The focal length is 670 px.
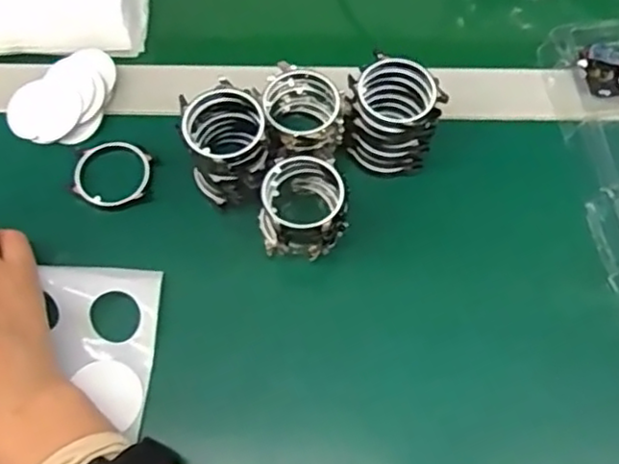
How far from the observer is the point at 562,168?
0.42 metres

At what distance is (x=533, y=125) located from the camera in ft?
1.43

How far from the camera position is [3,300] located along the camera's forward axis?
0.34 m

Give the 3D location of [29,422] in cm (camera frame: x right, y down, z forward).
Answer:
(-13.0, 8.8, 30.6)

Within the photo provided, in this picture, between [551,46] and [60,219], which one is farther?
[551,46]

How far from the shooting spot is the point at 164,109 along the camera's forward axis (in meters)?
0.44

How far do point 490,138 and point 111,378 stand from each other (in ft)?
0.90

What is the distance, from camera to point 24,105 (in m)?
0.43

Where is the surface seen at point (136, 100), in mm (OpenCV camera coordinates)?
(-115, -88, 443)

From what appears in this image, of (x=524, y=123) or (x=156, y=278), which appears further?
(x=524, y=123)

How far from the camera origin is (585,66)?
17.66 inches

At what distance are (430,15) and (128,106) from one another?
340mm

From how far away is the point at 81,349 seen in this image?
36.3cm

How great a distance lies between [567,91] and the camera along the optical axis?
44.8 cm

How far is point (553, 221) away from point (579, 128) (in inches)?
2.77

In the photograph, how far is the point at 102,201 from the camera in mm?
402

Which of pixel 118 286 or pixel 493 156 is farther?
pixel 493 156

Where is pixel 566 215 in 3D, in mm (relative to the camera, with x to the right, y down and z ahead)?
(156, -10, 407)

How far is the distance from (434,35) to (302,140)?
334 millimetres

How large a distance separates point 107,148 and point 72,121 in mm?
29

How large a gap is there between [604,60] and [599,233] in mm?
129
